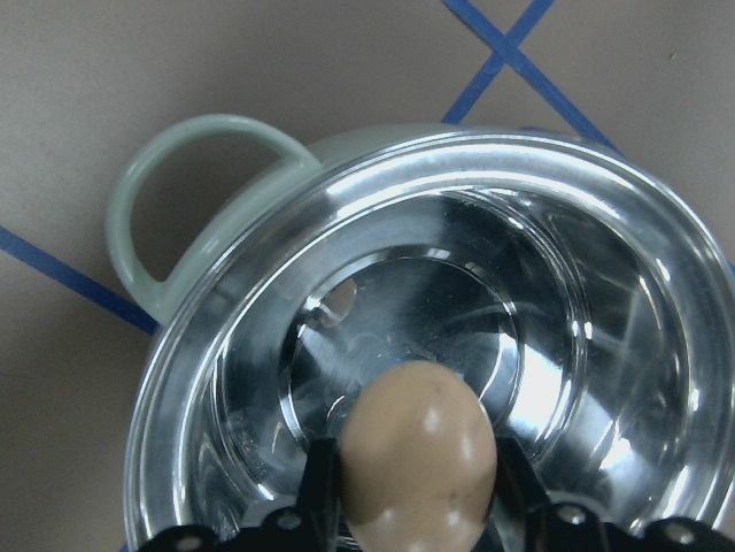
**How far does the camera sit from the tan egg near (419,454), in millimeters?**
133 millimeters.

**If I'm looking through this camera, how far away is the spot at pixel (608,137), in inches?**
12.8 inches.

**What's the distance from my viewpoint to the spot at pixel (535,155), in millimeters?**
182 millimeters.

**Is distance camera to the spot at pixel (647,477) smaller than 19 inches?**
Yes.

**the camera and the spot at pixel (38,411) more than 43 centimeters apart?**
No.

